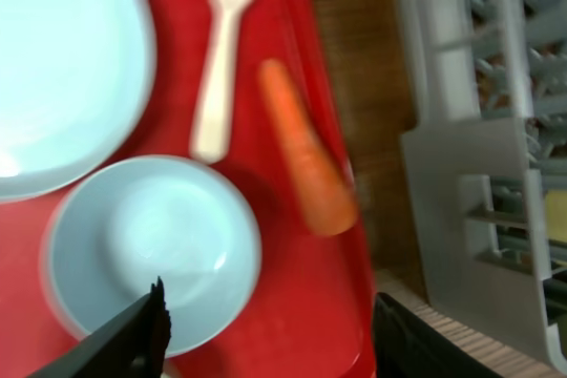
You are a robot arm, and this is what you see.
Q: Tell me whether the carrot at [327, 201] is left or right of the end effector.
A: Right.
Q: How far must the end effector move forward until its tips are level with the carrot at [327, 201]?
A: About 136 millimetres.
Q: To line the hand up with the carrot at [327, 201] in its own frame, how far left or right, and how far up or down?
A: Right by 39 millimetres, down by 38 millimetres.
